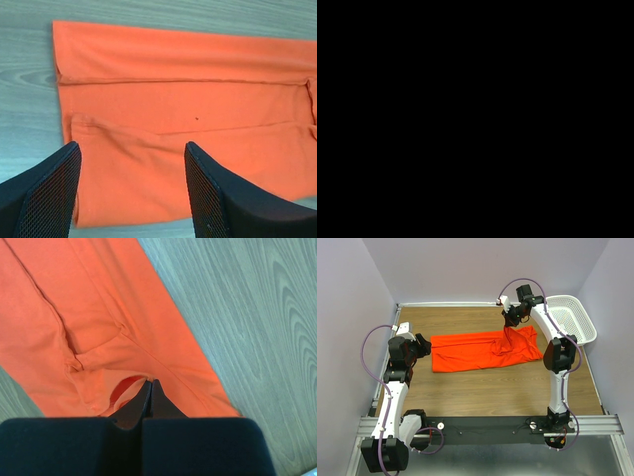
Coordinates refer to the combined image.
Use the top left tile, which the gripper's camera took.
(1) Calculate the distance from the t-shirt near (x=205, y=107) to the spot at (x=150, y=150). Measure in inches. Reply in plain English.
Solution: Straight line: 3.9 inches.
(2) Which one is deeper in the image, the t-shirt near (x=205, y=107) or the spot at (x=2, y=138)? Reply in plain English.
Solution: I think the t-shirt near (x=205, y=107).
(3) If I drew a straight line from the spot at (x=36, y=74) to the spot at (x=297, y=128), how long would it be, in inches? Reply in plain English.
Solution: About 14.2 inches apart.
